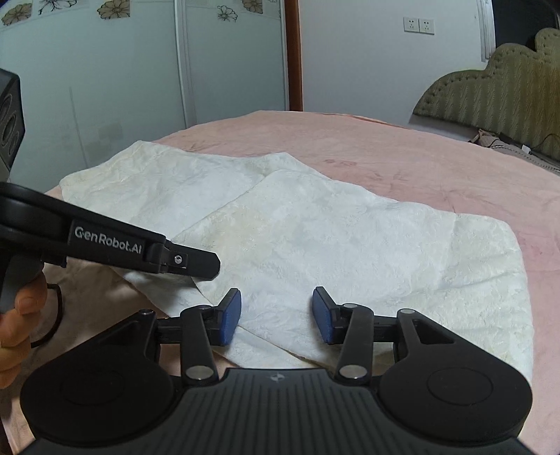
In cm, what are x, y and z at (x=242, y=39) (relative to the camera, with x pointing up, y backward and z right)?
(104.4, -108.5, -20.2)

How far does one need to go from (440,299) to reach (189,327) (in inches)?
5.42

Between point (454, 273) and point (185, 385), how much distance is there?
0.173 metres

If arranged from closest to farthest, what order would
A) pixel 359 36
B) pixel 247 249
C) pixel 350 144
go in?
pixel 247 249
pixel 350 144
pixel 359 36

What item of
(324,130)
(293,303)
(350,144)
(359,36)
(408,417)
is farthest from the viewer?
(359,36)

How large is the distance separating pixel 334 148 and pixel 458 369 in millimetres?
428

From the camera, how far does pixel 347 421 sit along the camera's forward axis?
4.0cm

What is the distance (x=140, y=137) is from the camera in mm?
835

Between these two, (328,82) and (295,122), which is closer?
(295,122)

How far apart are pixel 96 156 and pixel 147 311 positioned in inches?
35.47

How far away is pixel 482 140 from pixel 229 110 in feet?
4.163

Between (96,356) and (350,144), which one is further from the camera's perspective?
(350,144)

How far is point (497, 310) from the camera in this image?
11.8cm

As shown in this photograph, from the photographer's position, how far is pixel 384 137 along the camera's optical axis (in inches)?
19.64

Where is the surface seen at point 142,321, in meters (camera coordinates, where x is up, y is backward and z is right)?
(-0.030, -0.079, -0.048)

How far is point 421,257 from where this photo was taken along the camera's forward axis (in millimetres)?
166

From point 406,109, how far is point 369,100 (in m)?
0.229

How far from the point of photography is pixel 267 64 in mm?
1314

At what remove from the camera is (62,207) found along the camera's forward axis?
0.077 meters

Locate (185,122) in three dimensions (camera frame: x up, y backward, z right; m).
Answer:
(0.491, -0.999, -0.410)

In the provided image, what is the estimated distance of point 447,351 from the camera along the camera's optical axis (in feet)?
0.186

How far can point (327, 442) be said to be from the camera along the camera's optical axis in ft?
0.117

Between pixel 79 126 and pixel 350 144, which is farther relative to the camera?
pixel 79 126
